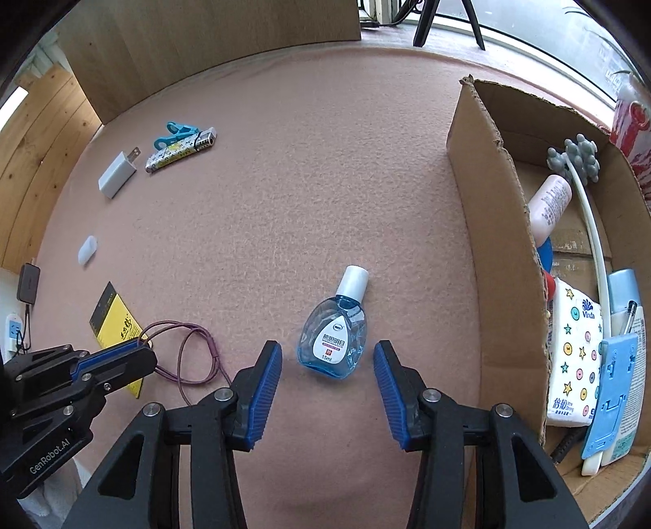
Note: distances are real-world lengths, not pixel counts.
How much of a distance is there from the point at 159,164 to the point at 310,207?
171 millimetres

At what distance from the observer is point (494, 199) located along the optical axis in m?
0.090

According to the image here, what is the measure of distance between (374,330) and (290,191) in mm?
102

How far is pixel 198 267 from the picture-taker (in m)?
0.152

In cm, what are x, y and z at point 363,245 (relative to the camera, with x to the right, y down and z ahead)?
(2.1, -2.1, 14.0)

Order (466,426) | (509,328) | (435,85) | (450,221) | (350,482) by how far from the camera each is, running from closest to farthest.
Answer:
1. (466,426)
2. (509,328)
3. (350,482)
4. (450,221)
5. (435,85)

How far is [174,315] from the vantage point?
145 mm

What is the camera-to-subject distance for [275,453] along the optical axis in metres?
0.115

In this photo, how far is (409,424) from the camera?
6.5 centimetres

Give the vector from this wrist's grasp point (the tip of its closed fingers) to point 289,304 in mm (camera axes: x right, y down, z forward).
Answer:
(-21, -24, 7)

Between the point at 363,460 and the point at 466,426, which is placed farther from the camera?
the point at 363,460

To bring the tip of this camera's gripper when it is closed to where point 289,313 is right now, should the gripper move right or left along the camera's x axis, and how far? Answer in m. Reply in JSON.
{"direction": "left", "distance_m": 0.021}

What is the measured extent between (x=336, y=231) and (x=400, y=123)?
0.362 ft

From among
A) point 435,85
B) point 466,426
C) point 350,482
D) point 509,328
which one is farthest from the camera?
point 435,85

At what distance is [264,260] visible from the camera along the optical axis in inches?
5.75

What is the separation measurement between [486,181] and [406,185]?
0.191ft

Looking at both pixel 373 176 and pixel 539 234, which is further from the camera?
pixel 373 176

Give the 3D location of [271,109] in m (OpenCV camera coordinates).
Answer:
(-0.050, -0.159, 0.187)

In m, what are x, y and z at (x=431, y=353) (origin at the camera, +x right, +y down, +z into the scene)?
(0.054, 0.037, 0.119)

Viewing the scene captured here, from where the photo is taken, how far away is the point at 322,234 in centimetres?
14.5

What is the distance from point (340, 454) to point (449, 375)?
0.235ft

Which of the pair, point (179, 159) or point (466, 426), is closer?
point (466, 426)

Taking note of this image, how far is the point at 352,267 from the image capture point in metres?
0.126

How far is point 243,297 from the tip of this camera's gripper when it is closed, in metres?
0.058

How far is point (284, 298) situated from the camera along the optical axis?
13.8 centimetres

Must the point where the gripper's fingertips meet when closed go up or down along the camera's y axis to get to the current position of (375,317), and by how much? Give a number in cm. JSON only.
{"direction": "up", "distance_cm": 1.8}

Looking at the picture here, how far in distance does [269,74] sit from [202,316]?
27.3cm
